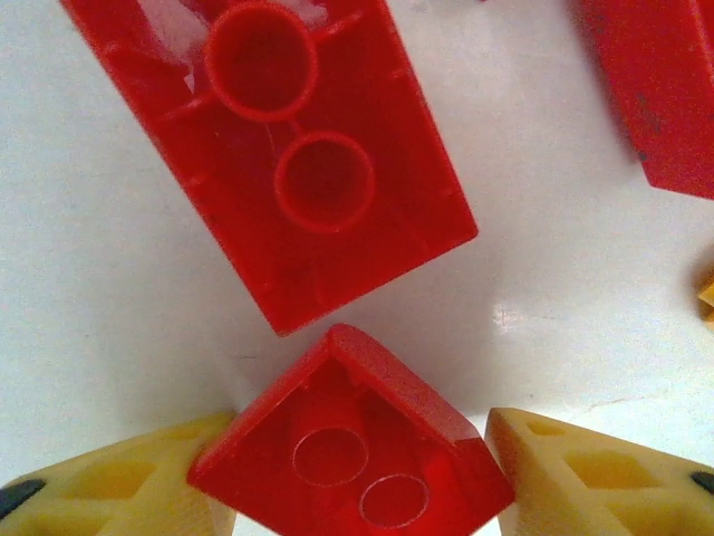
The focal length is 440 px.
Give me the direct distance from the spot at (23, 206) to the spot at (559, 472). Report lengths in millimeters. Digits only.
94
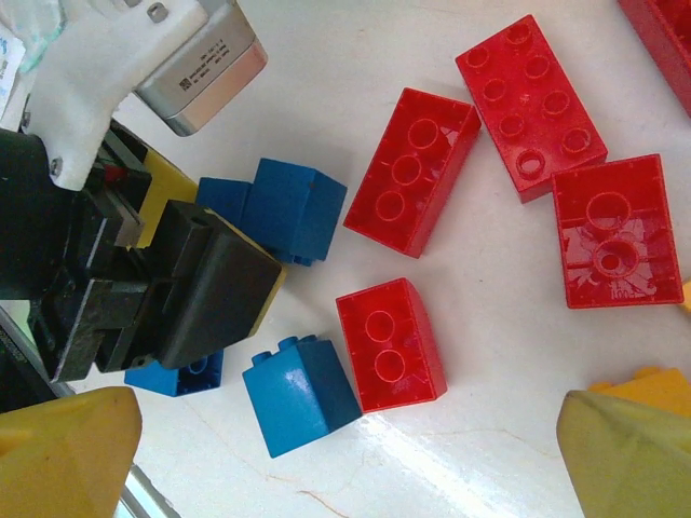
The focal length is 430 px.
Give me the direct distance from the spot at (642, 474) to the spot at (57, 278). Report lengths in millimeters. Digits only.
160
